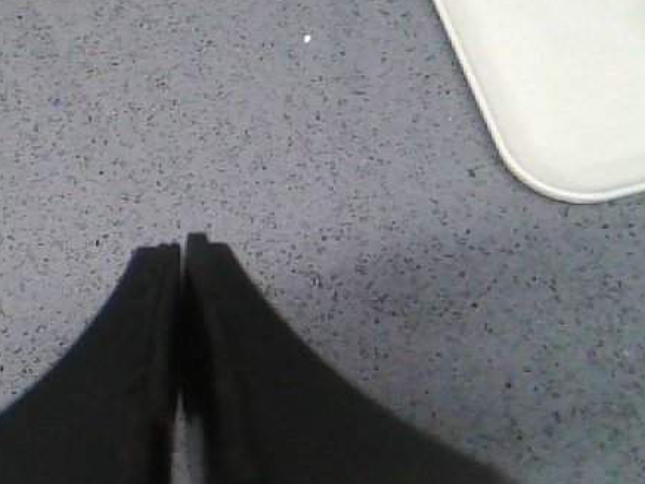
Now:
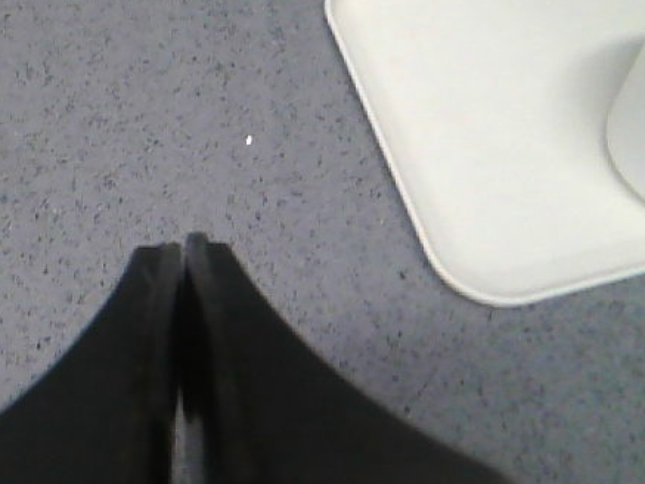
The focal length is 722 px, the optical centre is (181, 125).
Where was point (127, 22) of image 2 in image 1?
out of view
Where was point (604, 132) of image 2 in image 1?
out of view
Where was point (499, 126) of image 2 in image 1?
[580, 16]
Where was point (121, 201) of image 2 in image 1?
[175, 103]
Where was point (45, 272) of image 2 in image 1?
[100, 173]
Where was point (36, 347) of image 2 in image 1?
[94, 244]
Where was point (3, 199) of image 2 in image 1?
[56, 102]
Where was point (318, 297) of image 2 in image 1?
[381, 195]
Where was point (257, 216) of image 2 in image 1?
[316, 116]
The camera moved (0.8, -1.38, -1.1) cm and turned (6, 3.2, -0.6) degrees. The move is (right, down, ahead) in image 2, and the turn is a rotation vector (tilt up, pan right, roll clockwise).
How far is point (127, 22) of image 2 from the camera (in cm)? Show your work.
Match in image 1: out of view, so can't triangulate
Depth by eye ≈ 47.3 cm
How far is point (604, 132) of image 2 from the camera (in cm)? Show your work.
Match in image 1: out of view, so can't triangulate
Depth by eye ≈ 37.0 cm
